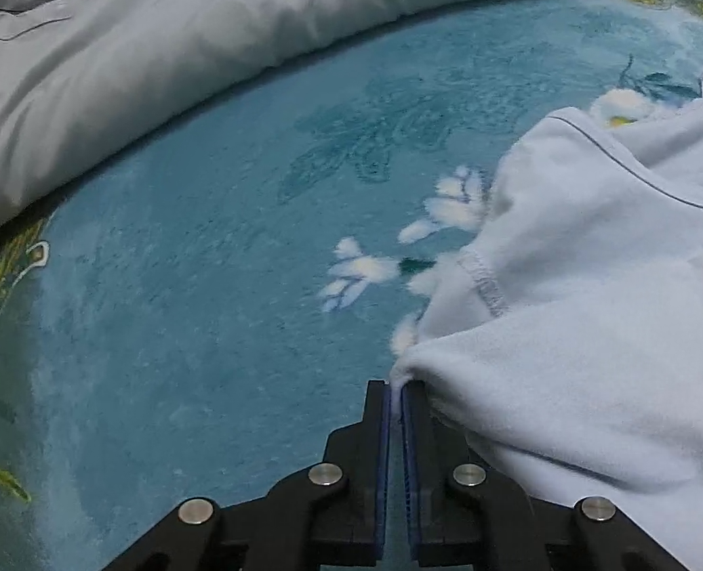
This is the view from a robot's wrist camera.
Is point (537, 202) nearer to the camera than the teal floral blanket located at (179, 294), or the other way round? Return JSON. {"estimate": "point (537, 202)"}
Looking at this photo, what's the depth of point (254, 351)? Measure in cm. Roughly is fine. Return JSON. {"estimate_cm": 16}
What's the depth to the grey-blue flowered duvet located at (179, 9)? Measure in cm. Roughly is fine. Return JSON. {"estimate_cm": 23}
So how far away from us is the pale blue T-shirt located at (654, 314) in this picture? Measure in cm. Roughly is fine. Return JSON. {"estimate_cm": 12}
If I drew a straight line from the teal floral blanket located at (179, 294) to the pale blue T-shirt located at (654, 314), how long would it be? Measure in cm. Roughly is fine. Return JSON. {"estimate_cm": 20}
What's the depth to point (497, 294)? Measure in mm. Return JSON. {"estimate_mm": 135}
